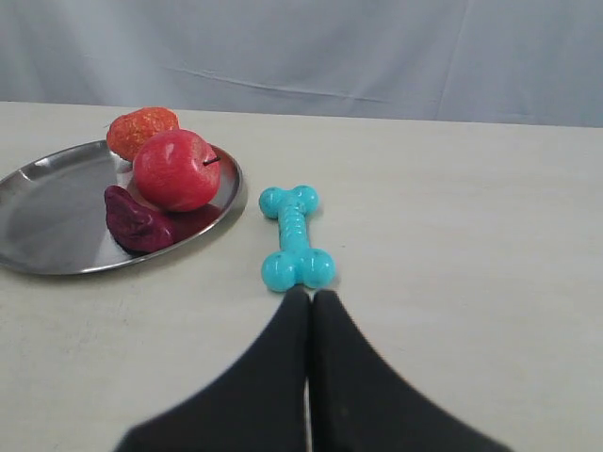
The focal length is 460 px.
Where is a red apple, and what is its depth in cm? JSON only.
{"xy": [176, 165], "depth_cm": 43.3}
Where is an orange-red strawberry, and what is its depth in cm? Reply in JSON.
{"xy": [130, 131], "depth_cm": 51.8}
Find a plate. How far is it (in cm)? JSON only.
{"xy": [53, 226], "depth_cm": 45.9}
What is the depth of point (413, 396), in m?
0.071
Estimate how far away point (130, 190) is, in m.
0.489
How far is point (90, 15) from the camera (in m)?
1.021
